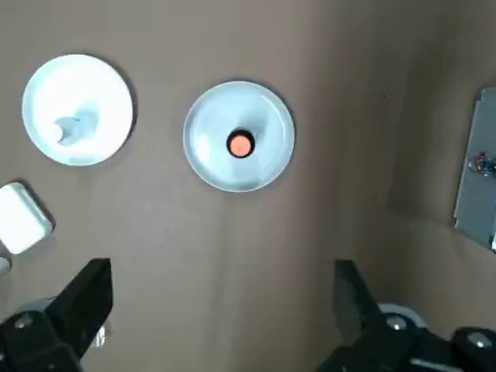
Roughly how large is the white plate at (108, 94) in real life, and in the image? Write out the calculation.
Physical size ≈ 18.8 cm
Edge pixels: (37, 69), (118, 150)
Apparent size = sqrt((118 - 37)^2 + (150 - 69)^2) = 115 px
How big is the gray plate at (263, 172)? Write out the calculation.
Physical size ≈ 18.6 cm
Edge pixels: (183, 136), (295, 136)
Apparent size = 295 - 183 = 112 px
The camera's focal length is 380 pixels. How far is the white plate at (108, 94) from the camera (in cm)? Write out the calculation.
Distance = focal length * physical size / apparent size = 380 * 18.8 / 115 = 62.1 cm
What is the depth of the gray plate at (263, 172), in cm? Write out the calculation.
Distance = focal length * physical size / apparent size = 380 * 18.6 / 112 = 63.1 cm
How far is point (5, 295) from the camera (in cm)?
67.1
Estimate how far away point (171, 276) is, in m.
0.67
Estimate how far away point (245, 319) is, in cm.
67.5
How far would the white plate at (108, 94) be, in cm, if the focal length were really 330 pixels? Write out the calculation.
Distance = focal length * physical size / apparent size = 330 * 18.8 / 115 = 53.9 cm
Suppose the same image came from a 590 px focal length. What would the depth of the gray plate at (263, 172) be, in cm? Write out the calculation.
Distance = focal length * physical size / apparent size = 590 * 18.6 / 112 = 98.0 cm
